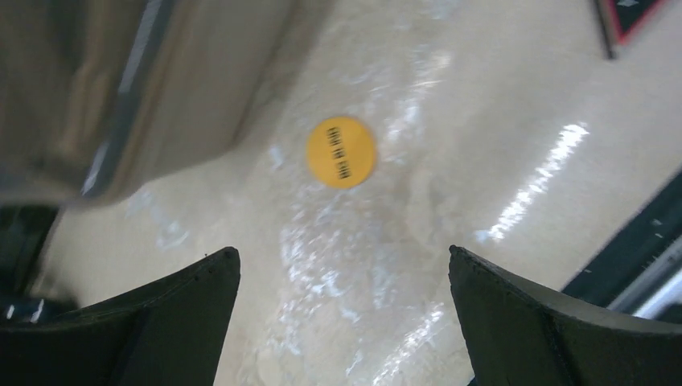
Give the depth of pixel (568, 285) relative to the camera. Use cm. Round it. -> 22 centimetres
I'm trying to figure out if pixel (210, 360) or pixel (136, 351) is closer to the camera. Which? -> pixel (136, 351)
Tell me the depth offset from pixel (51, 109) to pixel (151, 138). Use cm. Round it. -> 3 centimetres
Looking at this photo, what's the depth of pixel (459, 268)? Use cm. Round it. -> 13 centimetres
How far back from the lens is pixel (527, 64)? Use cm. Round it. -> 21 centimetres
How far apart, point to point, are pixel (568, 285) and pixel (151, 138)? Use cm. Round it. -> 25 centimetres
